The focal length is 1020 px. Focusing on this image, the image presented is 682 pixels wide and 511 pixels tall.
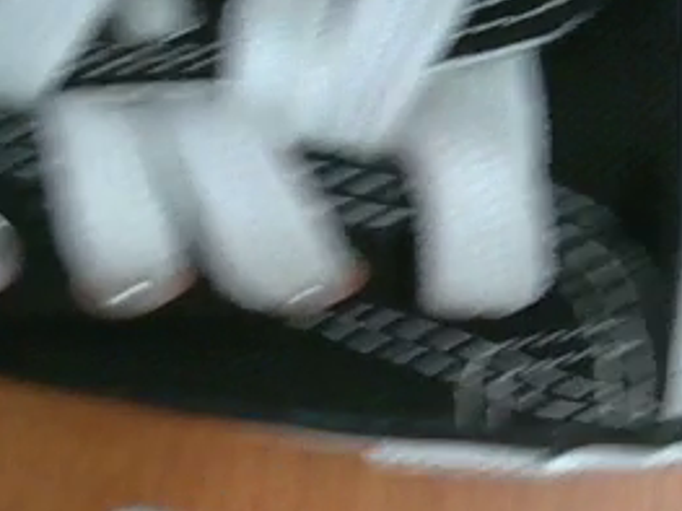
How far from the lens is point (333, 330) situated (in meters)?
0.11

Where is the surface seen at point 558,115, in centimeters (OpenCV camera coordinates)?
(2.1, -1.4, 10.3)

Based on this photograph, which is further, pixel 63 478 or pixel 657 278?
pixel 63 478

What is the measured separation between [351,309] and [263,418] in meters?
0.02

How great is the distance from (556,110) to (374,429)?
3.9 cm

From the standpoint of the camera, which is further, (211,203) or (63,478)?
(63,478)

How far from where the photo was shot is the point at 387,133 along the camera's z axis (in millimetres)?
98

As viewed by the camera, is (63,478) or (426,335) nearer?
(426,335)

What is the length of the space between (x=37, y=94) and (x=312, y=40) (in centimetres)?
2.6

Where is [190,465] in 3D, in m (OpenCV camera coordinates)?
(-0.021, 0.030, 0.141)

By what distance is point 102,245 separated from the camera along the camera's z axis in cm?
8.9

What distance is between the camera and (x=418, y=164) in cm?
9.7

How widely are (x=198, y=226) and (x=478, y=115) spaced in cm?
2.9

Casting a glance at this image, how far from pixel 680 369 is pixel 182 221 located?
0.171 feet

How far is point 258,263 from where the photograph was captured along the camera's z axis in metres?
0.09

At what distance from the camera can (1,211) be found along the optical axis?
0.292 feet

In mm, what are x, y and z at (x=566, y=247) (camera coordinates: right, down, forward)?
(22, -1, 102)

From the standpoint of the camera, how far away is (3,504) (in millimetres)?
139

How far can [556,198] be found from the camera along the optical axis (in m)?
0.10

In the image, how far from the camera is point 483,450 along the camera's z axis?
0.11m
